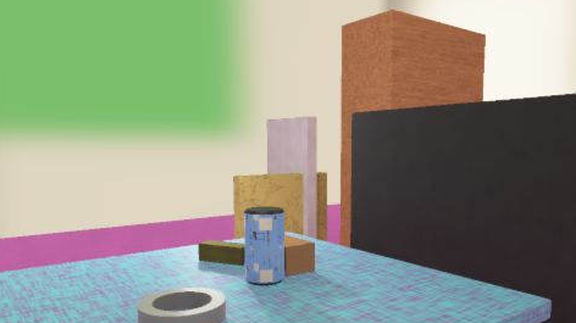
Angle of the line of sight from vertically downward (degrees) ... 88°
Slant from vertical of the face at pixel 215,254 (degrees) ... 0°
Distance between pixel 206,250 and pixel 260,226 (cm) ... 21 centimetres
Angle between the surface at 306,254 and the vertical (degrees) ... 0°
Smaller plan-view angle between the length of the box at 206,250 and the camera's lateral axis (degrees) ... 27°
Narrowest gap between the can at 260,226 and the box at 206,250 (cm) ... 7 centimetres
